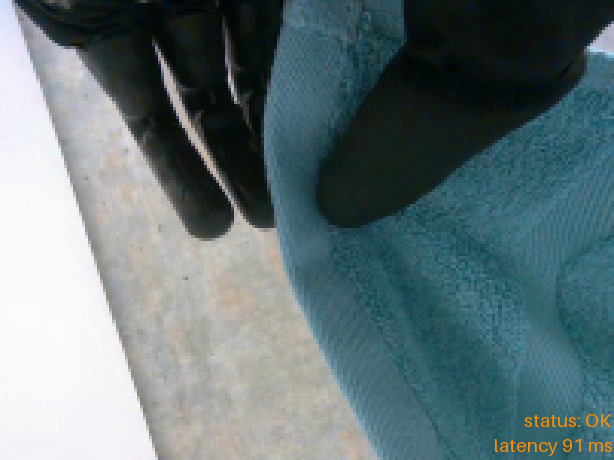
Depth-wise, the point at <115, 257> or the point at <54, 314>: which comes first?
point at <54, 314>
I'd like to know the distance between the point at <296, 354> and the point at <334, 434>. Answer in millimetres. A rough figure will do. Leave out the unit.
122
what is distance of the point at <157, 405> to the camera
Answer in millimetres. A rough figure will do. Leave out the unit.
547
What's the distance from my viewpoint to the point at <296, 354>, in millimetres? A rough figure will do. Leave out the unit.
556
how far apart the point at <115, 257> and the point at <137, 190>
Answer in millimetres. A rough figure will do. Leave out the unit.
113
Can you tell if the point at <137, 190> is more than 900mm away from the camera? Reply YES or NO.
NO.
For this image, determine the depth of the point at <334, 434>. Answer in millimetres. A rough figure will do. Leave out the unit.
532
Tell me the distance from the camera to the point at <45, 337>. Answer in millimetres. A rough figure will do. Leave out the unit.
479
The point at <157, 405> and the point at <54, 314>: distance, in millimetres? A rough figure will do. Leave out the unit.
193
